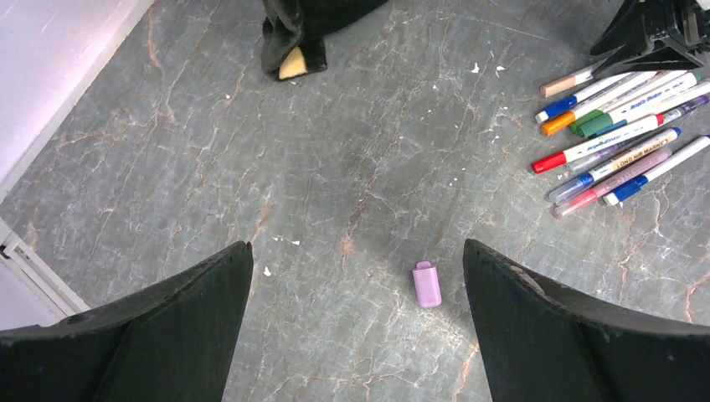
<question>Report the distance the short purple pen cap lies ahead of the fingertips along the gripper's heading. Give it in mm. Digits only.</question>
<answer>97</answer>
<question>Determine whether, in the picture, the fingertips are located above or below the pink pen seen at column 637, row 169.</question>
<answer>below</answer>
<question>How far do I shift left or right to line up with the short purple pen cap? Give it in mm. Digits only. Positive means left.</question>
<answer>-67</answer>
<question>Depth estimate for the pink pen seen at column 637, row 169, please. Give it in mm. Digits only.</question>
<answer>348</answer>
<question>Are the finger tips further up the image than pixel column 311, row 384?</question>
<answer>yes</answer>
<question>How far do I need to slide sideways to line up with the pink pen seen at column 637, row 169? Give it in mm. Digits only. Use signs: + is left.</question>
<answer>-272</answer>
